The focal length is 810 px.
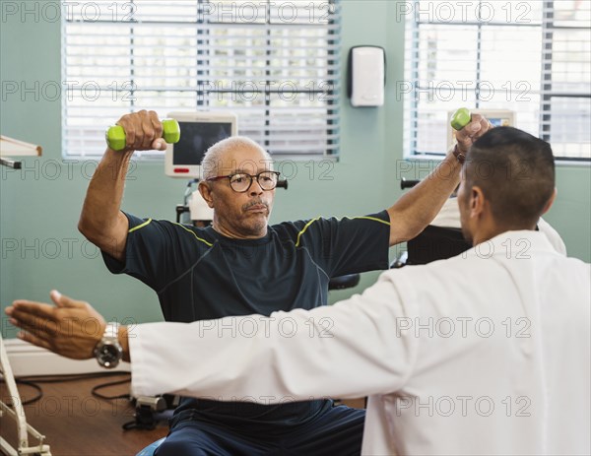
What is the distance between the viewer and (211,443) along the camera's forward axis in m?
1.89

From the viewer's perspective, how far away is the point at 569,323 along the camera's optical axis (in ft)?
4.42

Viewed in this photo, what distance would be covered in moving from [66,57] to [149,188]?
2.65ft

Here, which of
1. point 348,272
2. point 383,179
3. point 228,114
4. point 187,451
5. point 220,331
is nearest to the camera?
point 220,331

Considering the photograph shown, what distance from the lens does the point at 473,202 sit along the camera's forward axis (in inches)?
57.5

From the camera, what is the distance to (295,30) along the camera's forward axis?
435cm

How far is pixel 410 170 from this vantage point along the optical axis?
432cm

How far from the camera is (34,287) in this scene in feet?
13.7

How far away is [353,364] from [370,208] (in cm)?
303

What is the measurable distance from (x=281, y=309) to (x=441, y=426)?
2.76 feet

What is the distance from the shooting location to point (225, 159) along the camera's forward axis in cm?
232

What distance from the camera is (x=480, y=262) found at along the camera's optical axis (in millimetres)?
1384

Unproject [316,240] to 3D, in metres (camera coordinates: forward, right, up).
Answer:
(2.27, 0.06, -0.04)

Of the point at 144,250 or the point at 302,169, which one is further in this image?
the point at 302,169

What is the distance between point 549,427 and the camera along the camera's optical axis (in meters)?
1.38

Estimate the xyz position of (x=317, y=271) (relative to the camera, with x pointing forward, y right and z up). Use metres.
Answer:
(2.22, 0.06, -0.12)

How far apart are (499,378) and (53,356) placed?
128 inches

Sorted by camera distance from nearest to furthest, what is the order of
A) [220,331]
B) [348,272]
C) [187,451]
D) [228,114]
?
[220,331]
[187,451]
[348,272]
[228,114]

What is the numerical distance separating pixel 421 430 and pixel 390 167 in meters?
3.03

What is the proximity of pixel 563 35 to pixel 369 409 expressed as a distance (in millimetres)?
3562

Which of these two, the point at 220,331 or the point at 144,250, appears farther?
the point at 144,250

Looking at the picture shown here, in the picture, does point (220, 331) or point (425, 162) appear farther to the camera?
point (425, 162)

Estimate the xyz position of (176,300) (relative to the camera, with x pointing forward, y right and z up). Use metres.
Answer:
(2.13, -0.31, -0.19)
